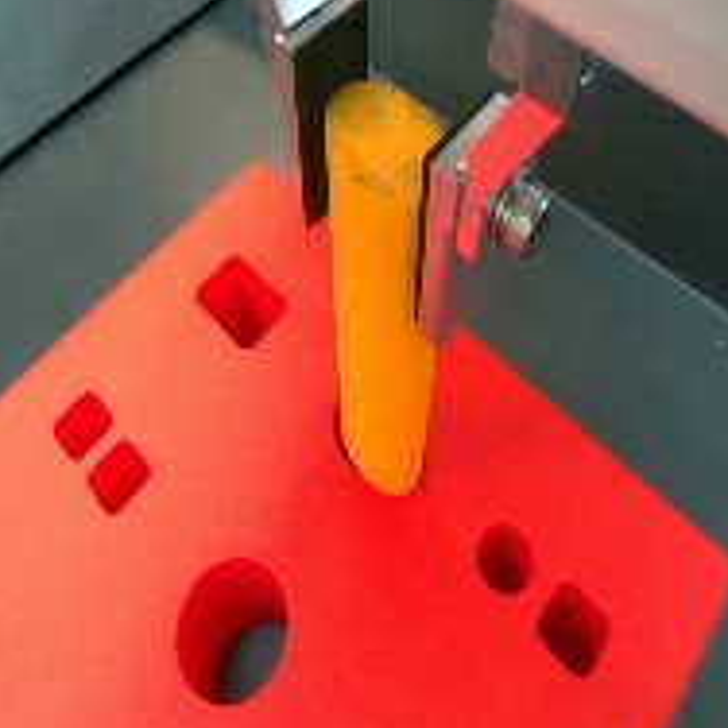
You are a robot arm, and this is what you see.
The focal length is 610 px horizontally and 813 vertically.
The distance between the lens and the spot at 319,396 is 0.223m.
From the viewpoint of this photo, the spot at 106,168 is 0.362m away.
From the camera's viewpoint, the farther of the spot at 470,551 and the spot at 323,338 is the spot at 323,338.
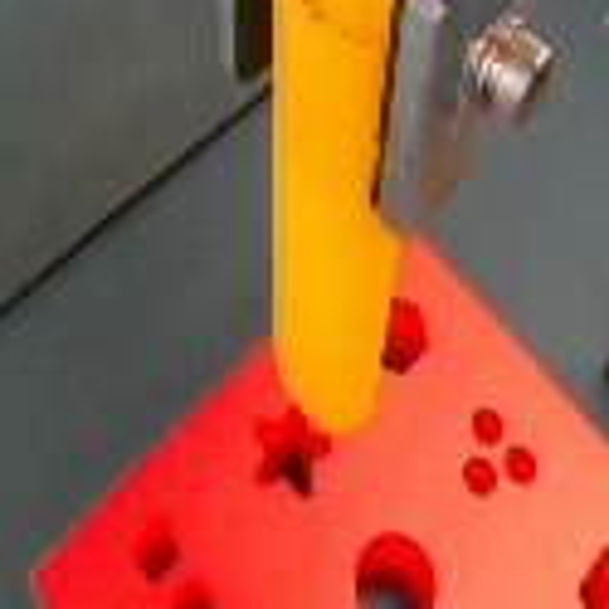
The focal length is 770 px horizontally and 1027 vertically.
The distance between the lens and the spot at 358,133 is 0.146m.
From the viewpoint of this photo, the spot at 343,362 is 0.194m away.
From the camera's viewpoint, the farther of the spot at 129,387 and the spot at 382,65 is the spot at 129,387.
